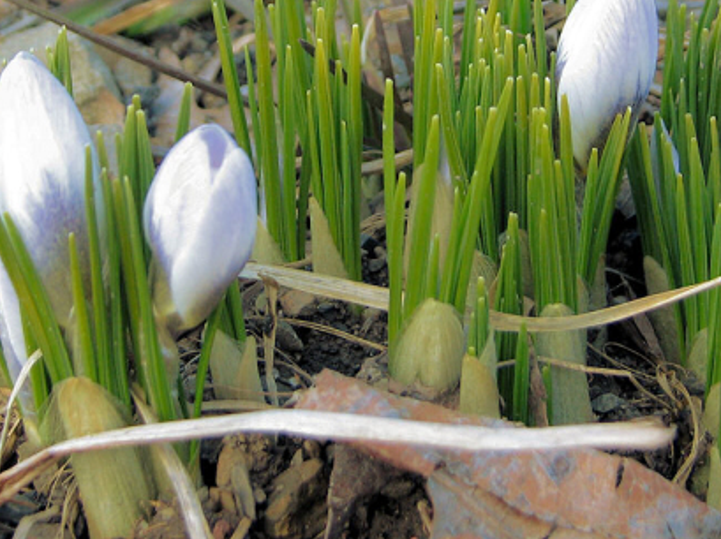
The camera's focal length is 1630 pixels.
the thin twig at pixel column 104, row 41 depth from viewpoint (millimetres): 285
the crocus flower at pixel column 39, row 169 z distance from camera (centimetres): 20.5
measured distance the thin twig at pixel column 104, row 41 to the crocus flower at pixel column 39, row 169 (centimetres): 8.3
